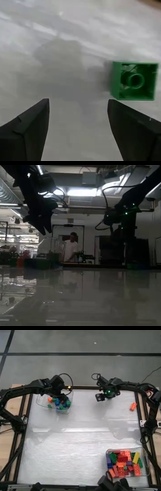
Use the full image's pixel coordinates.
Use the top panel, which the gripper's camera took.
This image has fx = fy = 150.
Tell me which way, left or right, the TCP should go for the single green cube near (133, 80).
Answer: Hmm, right.
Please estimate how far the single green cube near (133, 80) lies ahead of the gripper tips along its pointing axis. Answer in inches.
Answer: 0.9 in ahead.
